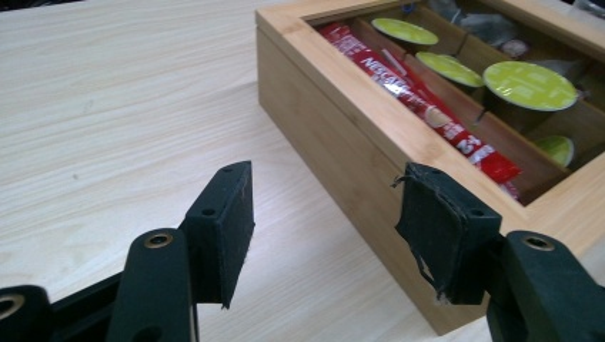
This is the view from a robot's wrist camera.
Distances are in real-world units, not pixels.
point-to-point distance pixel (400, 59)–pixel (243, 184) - 167 mm
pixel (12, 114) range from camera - 258 mm
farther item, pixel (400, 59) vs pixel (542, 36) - Pixel (542, 36)
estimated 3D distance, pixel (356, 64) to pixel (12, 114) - 285 mm
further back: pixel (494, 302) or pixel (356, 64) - Pixel (356, 64)
